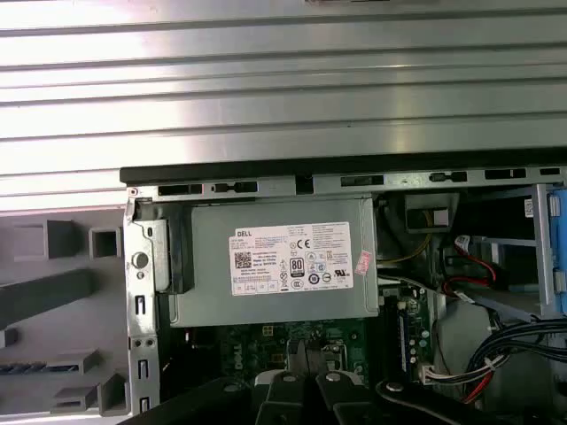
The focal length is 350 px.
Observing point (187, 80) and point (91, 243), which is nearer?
point (91, 243)

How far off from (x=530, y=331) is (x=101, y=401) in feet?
1.286

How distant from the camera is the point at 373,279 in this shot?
8.83 inches

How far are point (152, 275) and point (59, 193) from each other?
0.242 metres

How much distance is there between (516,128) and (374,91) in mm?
165

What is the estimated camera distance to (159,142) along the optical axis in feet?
1.250

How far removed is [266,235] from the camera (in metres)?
0.224

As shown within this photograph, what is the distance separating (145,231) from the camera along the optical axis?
0.210 meters

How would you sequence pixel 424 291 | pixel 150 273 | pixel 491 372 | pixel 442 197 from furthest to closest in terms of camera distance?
pixel 424 291 → pixel 491 372 → pixel 442 197 → pixel 150 273

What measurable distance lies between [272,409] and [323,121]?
0.340 m

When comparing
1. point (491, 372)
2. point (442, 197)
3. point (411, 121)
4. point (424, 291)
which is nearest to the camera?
point (442, 197)

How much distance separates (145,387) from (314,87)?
326 mm

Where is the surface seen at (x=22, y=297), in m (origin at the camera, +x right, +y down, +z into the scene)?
(-0.199, 0.061, 0.267)

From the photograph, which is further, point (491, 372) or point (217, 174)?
point (491, 372)

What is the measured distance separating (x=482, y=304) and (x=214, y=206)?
0.230 metres

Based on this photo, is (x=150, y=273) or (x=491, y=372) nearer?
(x=150, y=273)

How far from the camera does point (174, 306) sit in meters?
0.222

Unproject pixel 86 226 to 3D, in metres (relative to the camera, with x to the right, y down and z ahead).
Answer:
(-0.209, 0.010, 0.372)

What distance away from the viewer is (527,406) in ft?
1.261

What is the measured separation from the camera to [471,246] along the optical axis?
0.312 m

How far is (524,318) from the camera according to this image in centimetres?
24.0

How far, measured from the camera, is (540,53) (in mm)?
392

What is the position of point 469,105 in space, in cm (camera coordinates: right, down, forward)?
(21.0, -12.5, 38.9)
